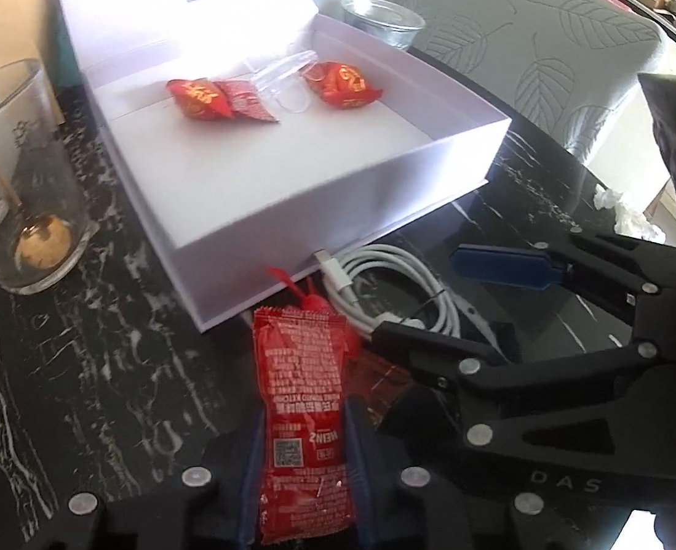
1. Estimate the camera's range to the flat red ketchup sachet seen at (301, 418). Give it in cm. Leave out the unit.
10.6
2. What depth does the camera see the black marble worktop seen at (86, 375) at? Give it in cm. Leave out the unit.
14.5
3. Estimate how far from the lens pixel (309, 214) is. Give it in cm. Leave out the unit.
15.8
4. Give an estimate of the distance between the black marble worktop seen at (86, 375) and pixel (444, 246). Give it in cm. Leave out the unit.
20.6
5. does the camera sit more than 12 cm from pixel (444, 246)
yes
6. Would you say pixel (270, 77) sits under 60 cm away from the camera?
yes
